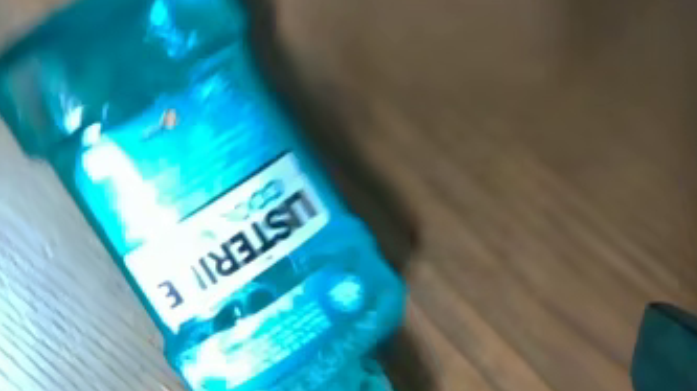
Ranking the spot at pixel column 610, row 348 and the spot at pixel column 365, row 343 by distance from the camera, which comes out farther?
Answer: The spot at pixel column 610, row 348.
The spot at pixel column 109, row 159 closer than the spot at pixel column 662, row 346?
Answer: No.
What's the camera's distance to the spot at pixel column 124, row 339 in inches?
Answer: 9.0 inches.
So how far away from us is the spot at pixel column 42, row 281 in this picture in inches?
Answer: 8.7 inches.
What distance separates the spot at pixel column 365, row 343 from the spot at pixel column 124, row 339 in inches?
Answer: 3.3 inches.
